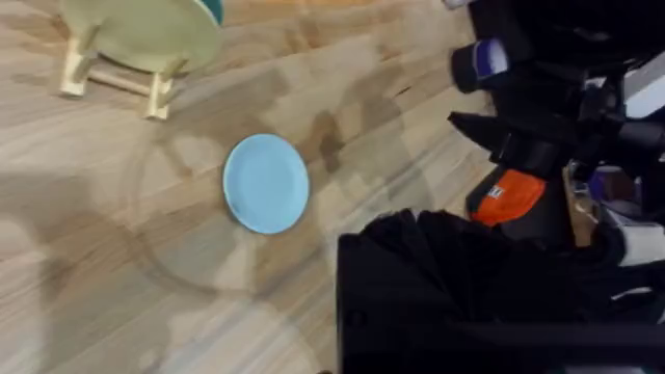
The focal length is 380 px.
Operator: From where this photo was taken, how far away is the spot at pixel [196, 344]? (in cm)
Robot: 36.9
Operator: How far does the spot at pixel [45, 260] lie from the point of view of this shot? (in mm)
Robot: 295
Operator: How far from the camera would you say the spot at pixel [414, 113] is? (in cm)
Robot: 66.3
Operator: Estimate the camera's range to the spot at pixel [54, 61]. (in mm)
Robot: 312
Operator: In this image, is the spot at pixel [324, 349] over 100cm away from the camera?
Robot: No
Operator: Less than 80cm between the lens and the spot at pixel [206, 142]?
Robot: Yes
